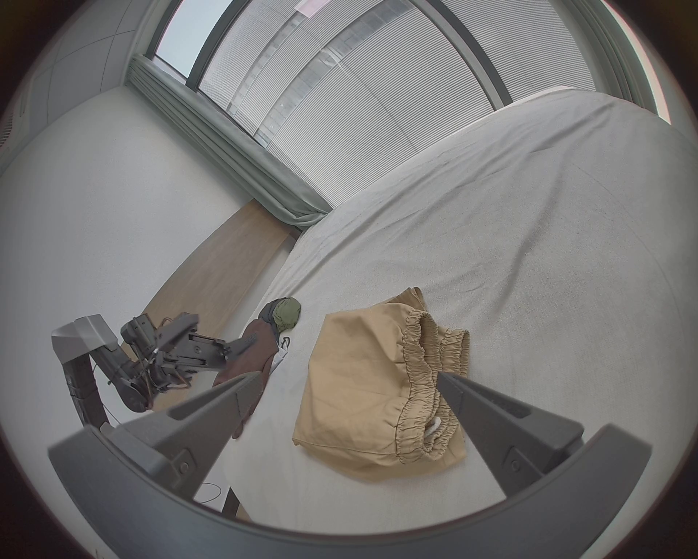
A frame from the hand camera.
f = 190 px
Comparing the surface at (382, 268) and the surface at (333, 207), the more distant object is the surface at (333, 207).
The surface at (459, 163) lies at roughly 48.2cm from the camera.
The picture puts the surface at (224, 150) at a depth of 99.8cm.
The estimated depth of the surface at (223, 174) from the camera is 117.1cm.
